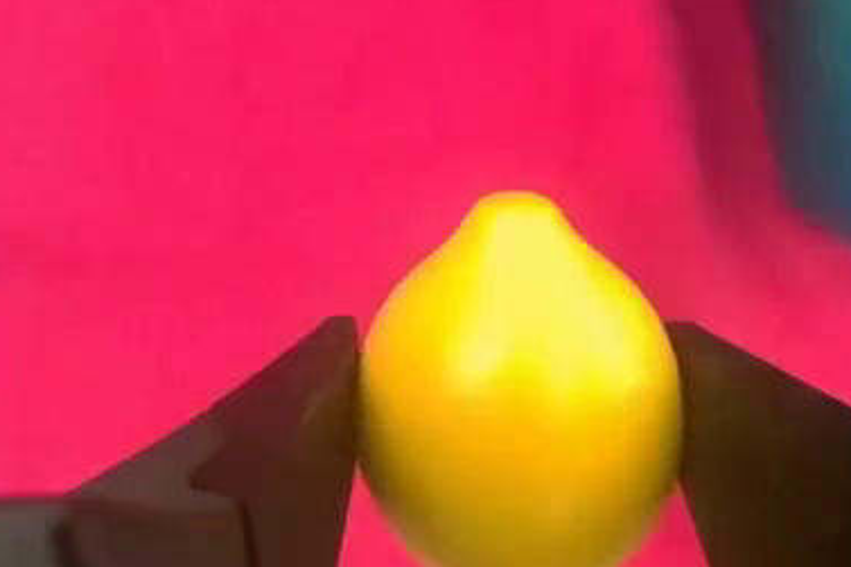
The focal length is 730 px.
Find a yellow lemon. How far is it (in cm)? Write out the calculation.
Position in the image: (520, 367)
Endpoints: (392, 289), (641, 538)
Size in the image = sqrt((641 - 392)^2 + (538 - 289)^2) = 352 px
Real size: about 4.4 cm
Depth = focal length * real size / size in the image = 730 * 4.4 / 352 = 9.1 cm
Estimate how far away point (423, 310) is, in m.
0.09
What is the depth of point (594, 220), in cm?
14.8
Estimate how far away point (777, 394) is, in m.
0.08
